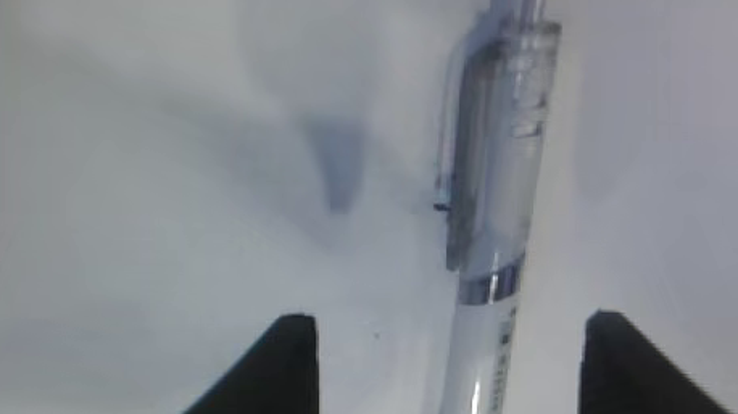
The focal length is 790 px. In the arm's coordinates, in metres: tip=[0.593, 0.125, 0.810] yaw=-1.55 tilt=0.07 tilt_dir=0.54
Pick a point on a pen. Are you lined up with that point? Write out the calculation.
Pen: pixel (506, 79)
Going straight down, the gripper lands at: (452, 292)
Offset right in the image ≈ 0.009 m
Offset up in the image ≈ 0.040 m
Image right, in the arm's axes = (cos(yaw), sin(yaw)) = (cos(-1.55), sin(-1.55)) = (0.021, -1.000)
Image up, in the arm's axes = (-sin(yaw), cos(yaw)) = (1.000, 0.021)
Move = offset right × image right + offset up × image up = 0.009 × (0.021, -1.000) + 0.040 × (1.000, 0.021) = (0.040, -0.008) m
New position = tip + move = (0.593, 0.125) + (0.040, -0.008) = (0.633, 0.117) m
Length of the move = √(0.040² + (-0.008)²) = 0.041 m
Lined up (within 0.02 m)? 0.041 ≥ 0.02, so no
